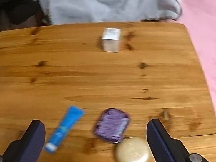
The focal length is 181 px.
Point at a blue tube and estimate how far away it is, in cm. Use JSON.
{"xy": [64, 128], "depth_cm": 28.5}
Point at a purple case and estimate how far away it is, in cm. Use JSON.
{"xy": [111, 125], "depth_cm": 27.3}
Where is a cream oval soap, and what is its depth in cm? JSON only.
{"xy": [132, 153], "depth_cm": 24.0}
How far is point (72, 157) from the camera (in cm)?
26.3
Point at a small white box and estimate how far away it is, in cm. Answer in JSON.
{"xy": [111, 40], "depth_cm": 37.1}
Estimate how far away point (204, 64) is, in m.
0.464
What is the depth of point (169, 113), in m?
0.290
